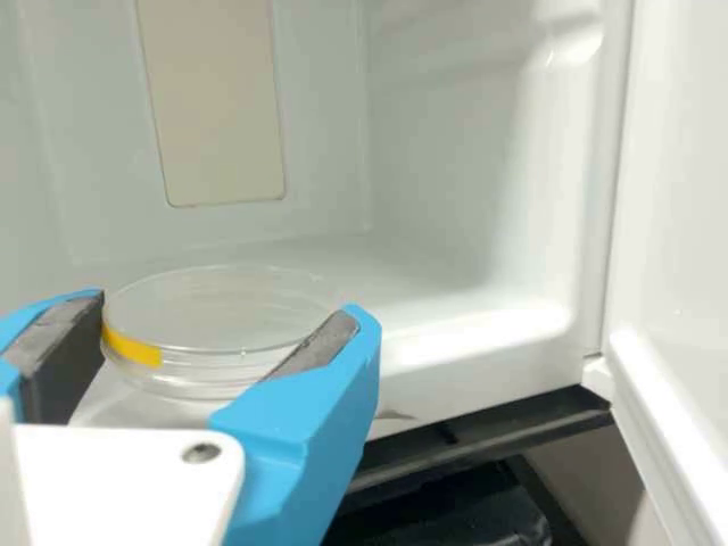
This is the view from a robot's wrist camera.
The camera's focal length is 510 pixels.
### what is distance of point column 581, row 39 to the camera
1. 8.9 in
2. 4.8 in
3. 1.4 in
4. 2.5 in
1.

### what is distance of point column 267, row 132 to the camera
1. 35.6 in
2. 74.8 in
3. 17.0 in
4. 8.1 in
3.

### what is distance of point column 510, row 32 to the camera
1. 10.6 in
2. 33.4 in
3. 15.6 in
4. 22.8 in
1.

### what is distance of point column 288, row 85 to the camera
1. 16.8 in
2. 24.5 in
1.

